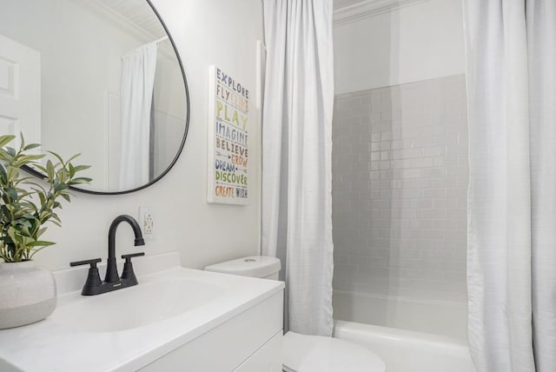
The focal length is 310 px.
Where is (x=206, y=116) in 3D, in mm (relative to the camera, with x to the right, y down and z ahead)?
(-336, -324, 1443)

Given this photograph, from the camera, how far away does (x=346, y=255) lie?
2553mm

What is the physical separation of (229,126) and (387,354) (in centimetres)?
134

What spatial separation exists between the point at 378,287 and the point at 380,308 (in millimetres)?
161

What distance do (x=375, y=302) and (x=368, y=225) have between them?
0.59 meters

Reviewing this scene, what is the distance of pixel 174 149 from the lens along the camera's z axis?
1235mm

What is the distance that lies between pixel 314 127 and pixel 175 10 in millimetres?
863

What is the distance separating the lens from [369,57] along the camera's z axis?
248cm

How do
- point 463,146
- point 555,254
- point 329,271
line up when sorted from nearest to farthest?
point 555,254
point 329,271
point 463,146

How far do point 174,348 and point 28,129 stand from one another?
66 cm

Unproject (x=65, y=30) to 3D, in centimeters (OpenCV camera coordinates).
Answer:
(-61, -44, 88)

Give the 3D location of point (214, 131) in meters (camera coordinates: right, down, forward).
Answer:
(-0.30, -0.26, 1.45)

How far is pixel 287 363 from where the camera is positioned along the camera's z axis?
121 cm

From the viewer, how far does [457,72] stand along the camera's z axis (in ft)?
7.27

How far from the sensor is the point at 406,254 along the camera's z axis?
2.35 metres

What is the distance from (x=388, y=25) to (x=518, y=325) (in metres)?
2.15

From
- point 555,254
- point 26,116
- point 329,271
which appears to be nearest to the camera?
point 26,116

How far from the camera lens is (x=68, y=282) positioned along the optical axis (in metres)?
0.85

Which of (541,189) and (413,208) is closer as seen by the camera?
(541,189)

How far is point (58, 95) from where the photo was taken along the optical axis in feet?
2.80

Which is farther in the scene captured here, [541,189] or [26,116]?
[541,189]

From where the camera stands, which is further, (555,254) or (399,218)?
(399,218)

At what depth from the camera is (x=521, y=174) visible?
4.23ft
